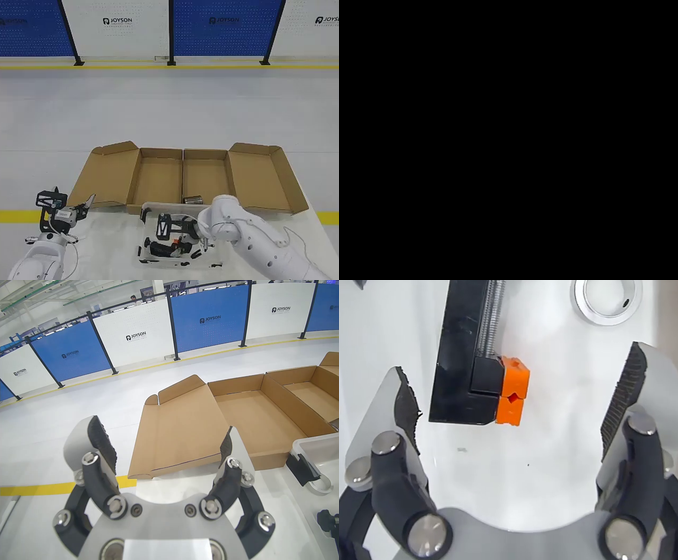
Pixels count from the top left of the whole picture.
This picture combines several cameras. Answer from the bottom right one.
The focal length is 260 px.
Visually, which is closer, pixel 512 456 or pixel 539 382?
pixel 539 382

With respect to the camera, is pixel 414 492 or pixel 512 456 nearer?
pixel 414 492

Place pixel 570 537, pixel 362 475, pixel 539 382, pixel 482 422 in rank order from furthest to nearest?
1. pixel 539 382
2. pixel 482 422
3. pixel 362 475
4. pixel 570 537

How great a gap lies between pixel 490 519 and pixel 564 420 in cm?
10.1

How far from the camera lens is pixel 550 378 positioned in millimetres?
195

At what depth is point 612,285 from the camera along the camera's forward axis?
0.17 metres

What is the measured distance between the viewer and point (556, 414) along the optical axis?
205 mm

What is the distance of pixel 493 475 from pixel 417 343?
117 mm

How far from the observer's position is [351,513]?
8.5cm

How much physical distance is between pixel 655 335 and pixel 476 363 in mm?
141

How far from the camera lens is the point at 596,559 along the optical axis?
0.06m

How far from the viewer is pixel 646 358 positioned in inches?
3.59

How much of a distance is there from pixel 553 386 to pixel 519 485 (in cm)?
8.5

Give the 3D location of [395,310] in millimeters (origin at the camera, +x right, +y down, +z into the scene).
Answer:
(-82, -76, 177)

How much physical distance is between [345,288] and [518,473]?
17.0 cm

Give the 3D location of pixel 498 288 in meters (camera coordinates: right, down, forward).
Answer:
(-0.008, -0.072, 0.135)

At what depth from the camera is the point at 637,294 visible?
17.0 centimetres

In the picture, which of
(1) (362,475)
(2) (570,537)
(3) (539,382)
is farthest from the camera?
(3) (539,382)

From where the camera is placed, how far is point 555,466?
0.720 feet

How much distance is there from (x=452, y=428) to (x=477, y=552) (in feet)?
0.50

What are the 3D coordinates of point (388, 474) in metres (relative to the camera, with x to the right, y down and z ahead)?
(-0.034, 0.015, 0.081)

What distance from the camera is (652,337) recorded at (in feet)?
0.59
